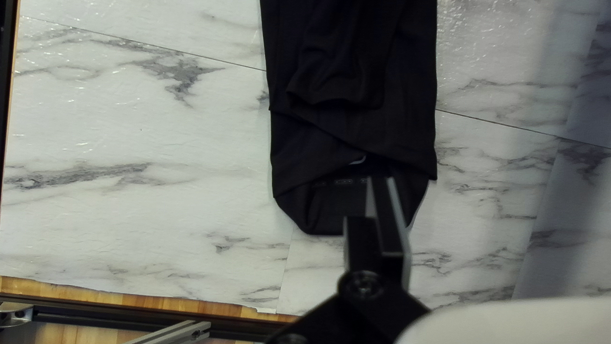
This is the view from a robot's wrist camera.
(1) distance pixel <546, 91> and pixel <472, 235>
Measure in m.
Solution: 0.195m.
(2) What's the camera's distance to pixel <505, 93> in m?
Solution: 0.583m.
(3) Is pixel <108, 307> located more distant from the camera compared to pixel <407, 331>? Answer yes or no.
Solution: Yes.
